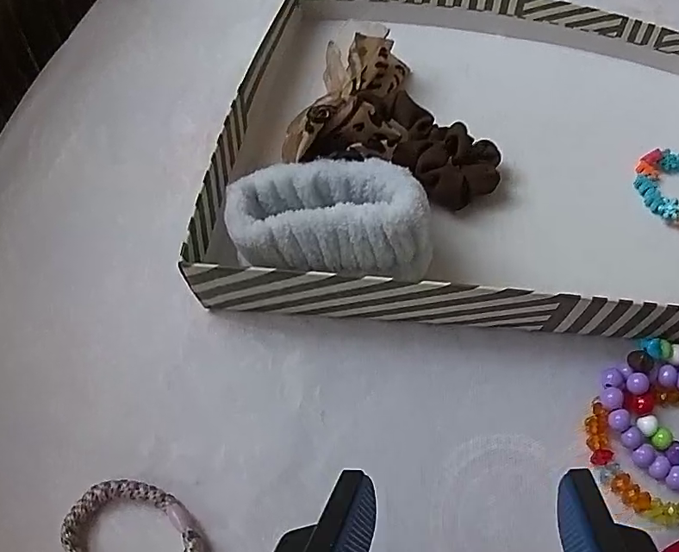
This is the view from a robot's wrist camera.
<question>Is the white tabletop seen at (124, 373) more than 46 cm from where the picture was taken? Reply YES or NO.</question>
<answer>NO</answer>
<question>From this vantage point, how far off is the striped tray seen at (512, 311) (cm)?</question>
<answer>about 19.8 cm</answer>
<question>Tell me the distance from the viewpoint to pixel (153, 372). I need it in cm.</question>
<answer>about 21.7 cm</answer>
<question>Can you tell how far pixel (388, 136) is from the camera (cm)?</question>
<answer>about 21.1 cm</answer>
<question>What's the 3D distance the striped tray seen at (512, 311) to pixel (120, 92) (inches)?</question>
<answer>about 11.0 in</answer>
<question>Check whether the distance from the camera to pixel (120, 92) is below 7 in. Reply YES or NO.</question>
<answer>NO</answer>
